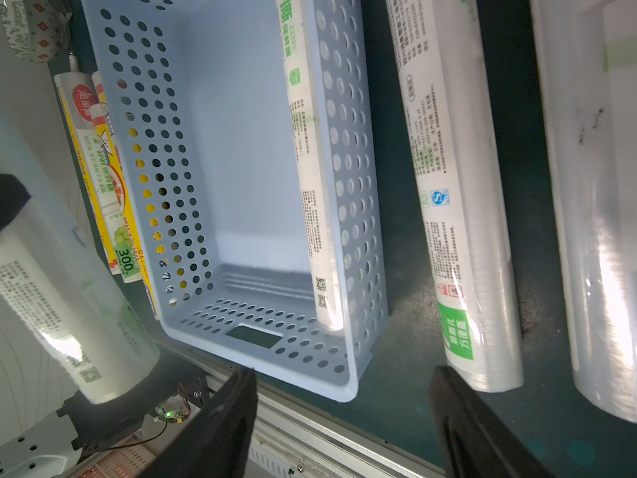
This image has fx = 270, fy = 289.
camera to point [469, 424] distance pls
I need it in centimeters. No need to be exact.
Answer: Approximately 7 centimeters
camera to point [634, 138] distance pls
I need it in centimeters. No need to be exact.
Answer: Approximately 10 centimeters
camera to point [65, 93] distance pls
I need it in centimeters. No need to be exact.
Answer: Approximately 42 centimeters
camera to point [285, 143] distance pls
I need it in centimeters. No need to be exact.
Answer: Approximately 27 centimeters
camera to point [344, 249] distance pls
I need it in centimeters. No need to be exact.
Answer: Approximately 16 centimeters
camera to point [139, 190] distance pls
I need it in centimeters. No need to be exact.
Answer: Approximately 30 centimeters
